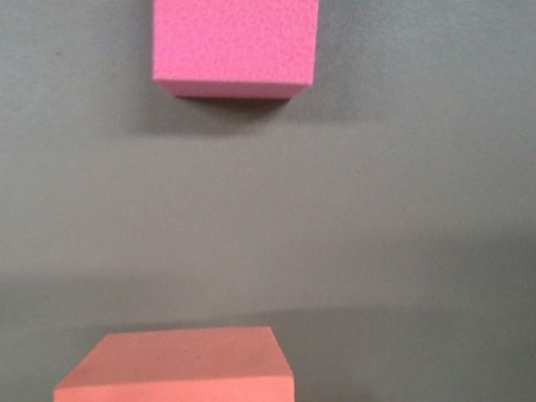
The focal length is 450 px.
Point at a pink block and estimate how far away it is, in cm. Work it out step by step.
Pixel: (235, 39)
Endpoints: (154, 37), (315, 39)
Size in pixels = sqrt((315 - 154)^2 + (39 - 37)^2) = 161 px
Real size ≈ 5.7 cm
Distance from the camera = focal length * real size / size in pixels = 450 * 5.7 / 161 = 15.9 cm
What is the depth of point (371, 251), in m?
0.233
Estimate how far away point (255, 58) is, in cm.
16.0
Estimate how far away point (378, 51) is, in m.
0.211
